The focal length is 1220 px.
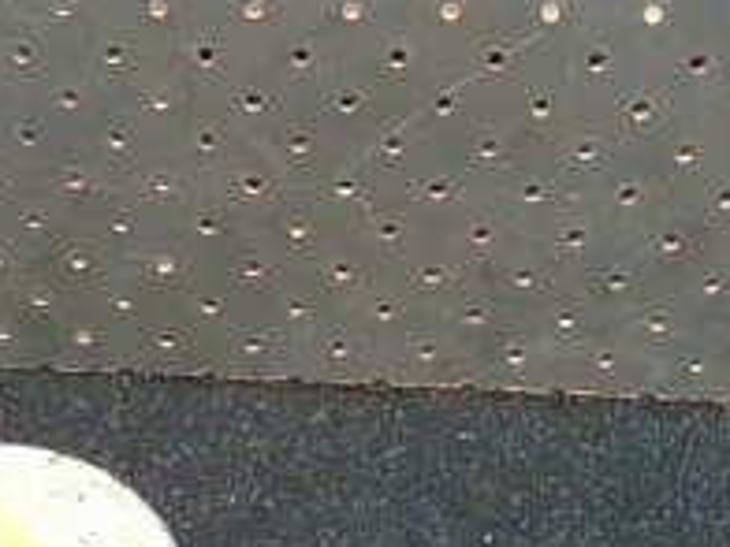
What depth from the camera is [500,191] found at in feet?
1.129

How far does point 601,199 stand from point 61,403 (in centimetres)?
16.6

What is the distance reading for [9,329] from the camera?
366 mm

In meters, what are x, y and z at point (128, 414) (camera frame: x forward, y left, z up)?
(0.358, 0.071, -0.042)

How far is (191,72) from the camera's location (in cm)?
32.8

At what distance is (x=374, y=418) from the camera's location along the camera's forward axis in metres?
0.362

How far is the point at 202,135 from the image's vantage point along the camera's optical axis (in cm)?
33.7

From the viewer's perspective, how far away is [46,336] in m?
0.367

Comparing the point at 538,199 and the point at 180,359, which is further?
the point at 180,359

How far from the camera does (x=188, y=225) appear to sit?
350 mm

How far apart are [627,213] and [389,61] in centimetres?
7.8

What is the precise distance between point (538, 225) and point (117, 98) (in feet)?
0.399

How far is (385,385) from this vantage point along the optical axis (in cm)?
37.4

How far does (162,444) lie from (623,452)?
12.9 cm

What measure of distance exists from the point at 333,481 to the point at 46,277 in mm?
104

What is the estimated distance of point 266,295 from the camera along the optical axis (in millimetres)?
360

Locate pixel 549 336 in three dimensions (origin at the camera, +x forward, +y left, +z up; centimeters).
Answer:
(36.6, -5.1, -1.8)

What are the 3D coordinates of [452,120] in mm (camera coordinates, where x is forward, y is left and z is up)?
(335, -22, 41)

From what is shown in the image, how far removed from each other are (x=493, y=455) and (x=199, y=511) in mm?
84
